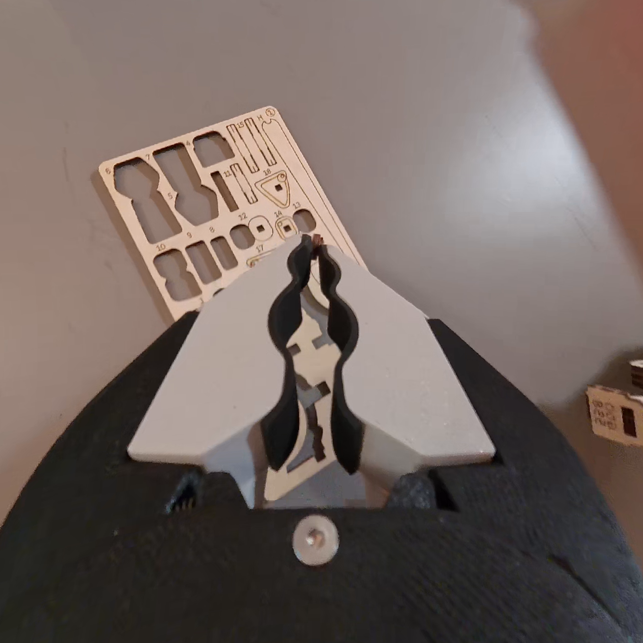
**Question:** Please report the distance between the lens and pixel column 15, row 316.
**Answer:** Estimated at 157 millimeters.

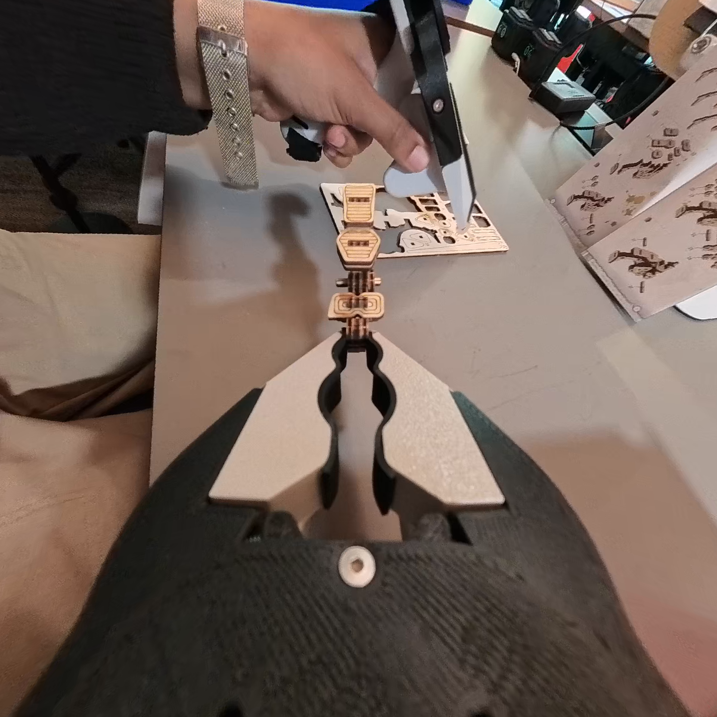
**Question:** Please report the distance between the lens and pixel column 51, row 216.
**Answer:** Estimated at 1013 millimeters.

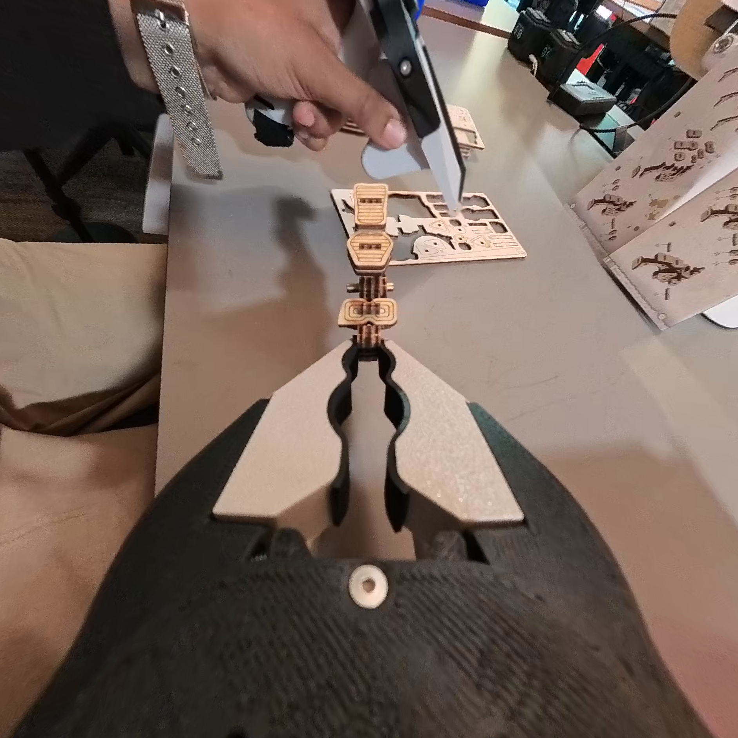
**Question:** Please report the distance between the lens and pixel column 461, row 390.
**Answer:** Estimated at 205 millimeters.

